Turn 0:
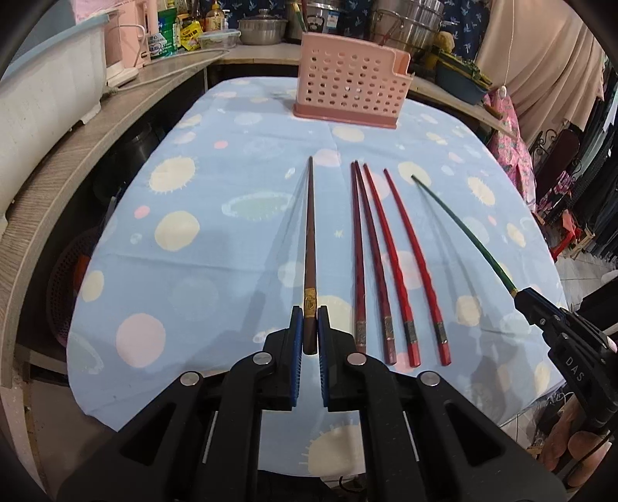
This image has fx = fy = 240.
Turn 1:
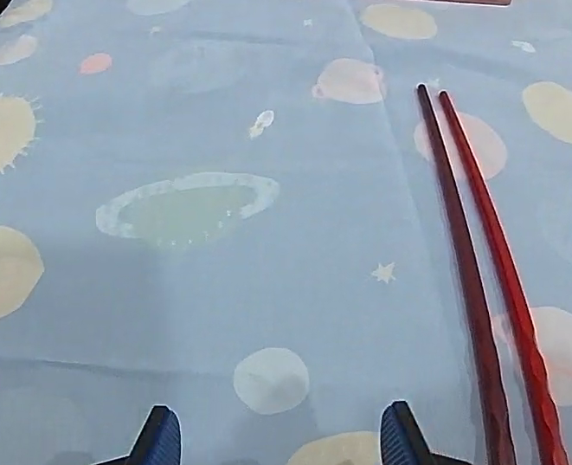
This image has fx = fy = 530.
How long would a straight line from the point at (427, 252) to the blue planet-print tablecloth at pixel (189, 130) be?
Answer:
12.1 cm
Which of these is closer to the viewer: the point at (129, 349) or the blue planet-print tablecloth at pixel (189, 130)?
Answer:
the point at (129, 349)
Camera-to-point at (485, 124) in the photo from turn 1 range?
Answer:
25.7 cm
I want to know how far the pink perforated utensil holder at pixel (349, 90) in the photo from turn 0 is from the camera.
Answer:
30.6 cm
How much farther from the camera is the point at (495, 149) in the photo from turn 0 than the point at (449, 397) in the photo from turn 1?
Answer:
53.4 cm
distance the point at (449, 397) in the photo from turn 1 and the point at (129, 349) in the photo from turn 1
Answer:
11.0 cm
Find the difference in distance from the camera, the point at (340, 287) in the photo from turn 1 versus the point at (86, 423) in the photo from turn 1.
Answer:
3.7 cm
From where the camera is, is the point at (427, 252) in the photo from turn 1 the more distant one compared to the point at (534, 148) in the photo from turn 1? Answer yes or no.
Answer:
no
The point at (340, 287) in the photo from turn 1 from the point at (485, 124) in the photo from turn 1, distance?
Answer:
12.9 cm
